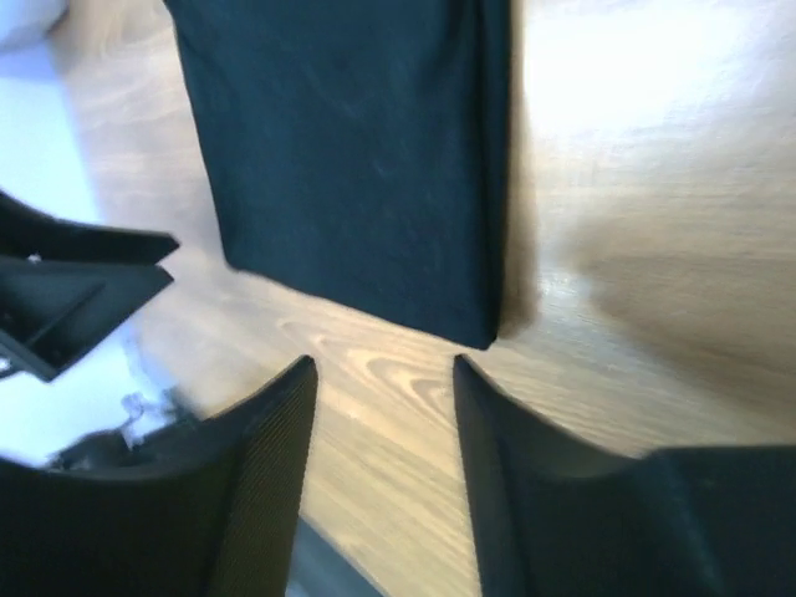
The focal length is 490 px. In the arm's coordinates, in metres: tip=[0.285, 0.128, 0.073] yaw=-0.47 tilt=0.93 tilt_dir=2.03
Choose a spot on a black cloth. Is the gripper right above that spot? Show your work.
Black cloth: at (352, 117)
Spot straight below the gripper: (485, 319)
Gap right in the picture ≈ -0.067 m
Gap up in the picture ≈ 0.070 m
Picture right, in the arm's axes = (cos(yaw), sin(yaw)) = (cos(-0.47), sin(-0.47)) = (0.892, -0.453)
Picture up, in the arm's axes = (-sin(yaw), cos(yaw)) = (0.453, 0.892)
Move = gap right × picture right + gap up × picture up = -0.067 × (0.892, -0.453) + 0.070 × (0.453, 0.892) = (-0.028, 0.093) m
Target = tip + move = (0.285, 0.128) + (-0.028, 0.093) = (0.257, 0.221) m
Length of the move = √((-0.028)² + 0.093²) = 0.097 m
Lined up (within 0.02 m)? 0.097 ≥ 0.02, so no
